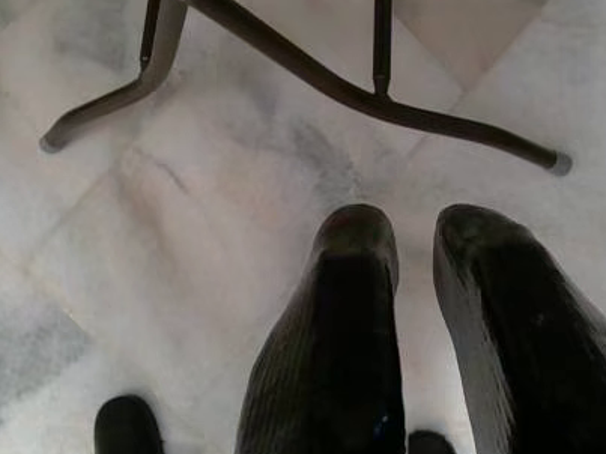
Is pixel 160,367 less than 10 inches from the camera? Answer: No.
Depth check: is pixel 474,247 in front of pixel 325,176 from the camera's point of view? Answer: Yes.
Please report the distance between the lens and pixel 157,379. Answer: 27.8 inches.
Pixel 433,118 or pixel 181,95: which one is nearer the camera? Answer: Pixel 433,118.
Is the separation between pixel 95,83 and the camera under 10 inches? Answer: No.
